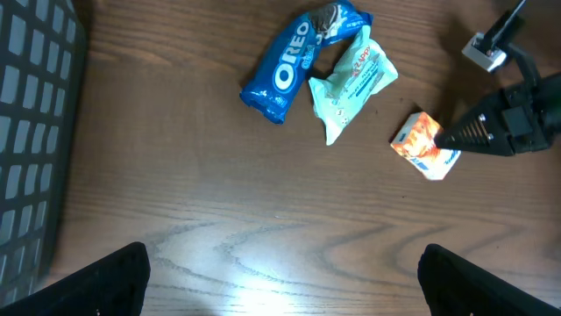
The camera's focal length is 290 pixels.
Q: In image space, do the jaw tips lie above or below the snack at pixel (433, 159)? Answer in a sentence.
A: In the photo, the jaw tips are below the snack at pixel (433, 159).
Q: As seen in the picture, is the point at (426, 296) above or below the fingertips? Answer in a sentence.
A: In the picture, the point at (426, 296) is below the fingertips.
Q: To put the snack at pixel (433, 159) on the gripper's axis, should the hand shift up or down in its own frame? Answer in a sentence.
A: To aim directly at the snack at pixel (433, 159), the end effector must shift, in its own frame, down.
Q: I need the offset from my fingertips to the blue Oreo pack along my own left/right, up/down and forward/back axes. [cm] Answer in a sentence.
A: Relative to the jaws and in their own frame, the blue Oreo pack is 5.5 cm right, 6.8 cm up and 28.1 cm forward.
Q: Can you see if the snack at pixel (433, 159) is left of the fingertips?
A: no
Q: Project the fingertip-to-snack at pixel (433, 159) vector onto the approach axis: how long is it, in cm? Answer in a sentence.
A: The forward offset of the snack at pixel (433, 159) from the gripper's fingertips along the tool axis is 24.5 cm.
